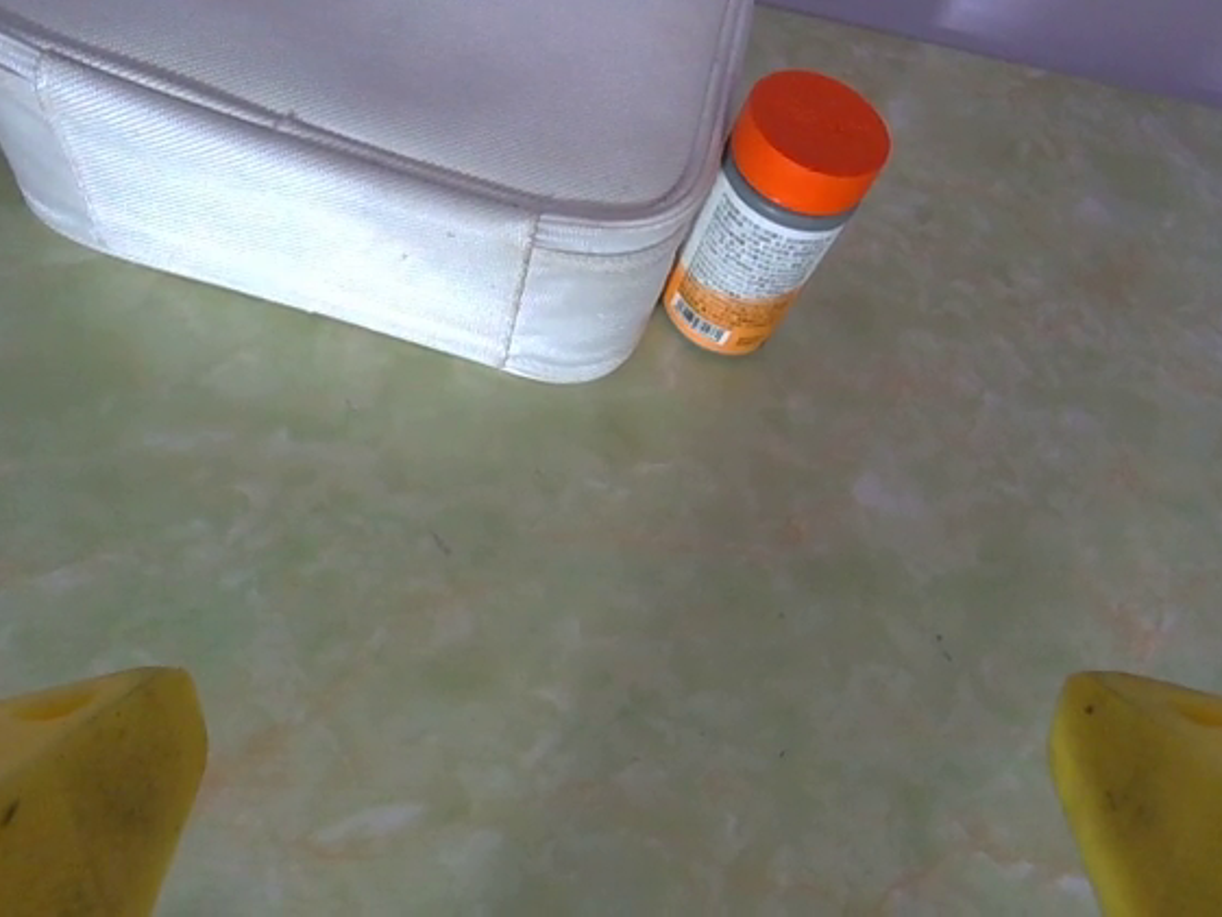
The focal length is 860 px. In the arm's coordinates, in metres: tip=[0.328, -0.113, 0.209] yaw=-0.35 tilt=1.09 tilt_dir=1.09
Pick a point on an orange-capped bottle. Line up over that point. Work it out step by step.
Orange-capped bottle: pixel (772, 214)
Where the gripper would land: (465, 830)
Error right in the image ≈ 0.075 m
Error up in the image ≈ 0.182 m
Image right, in the arm's axes = (cos(yaw), sin(yaw)) = (cos(-0.35), sin(-0.35)) = (0.939, -0.343)
Image up, in the arm's axes = (-sin(yaw), cos(yaw)) = (0.343, 0.939)
Move = error right · image right + error up · image up = 0.075 · (0.939, -0.343) + 0.182 · (0.343, 0.939) = (0.133, 0.145) m
New position = tip + move = (0.328, -0.113) + (0.133, 0.145) = (0.461, 0.032) m
Length of the move = √(0.133² + 0.145²) = 0.197 m
Lined up already (within 0.02 m)? 0.197 ≥ 0.02, so no
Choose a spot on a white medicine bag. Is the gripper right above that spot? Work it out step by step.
White medicine bag: pixel (353, 112)
Where the gripper would land: (465, 830)
Error right in the image ≈ -0.065 m
Error up in the image ≈ 0.189 m
Image right, in the arm's axes = (cos(yaw), sin(yaw)) = (cos(-0.35), sin(-0.35)) = (0.939, -0.343)
Image up, in the arm's axes = (-sin(yaw), cos(yaw)) = (0.343, 0.939)
Move = error right · image right + error up · image up = -0.065 · (0.939, -0.343) + 0.189 · (0.343, 0.939) = (0.004, 0.200) m
New position = tip + move = (0.328, -0.113) + (0.004, 0.200) = (0.332, 0.087) m
Length of the move = √(0.004² + 0.200²) = 0.200 m
Lined up (within 0.02 m)? 0.200 ≥ 0.02, so no
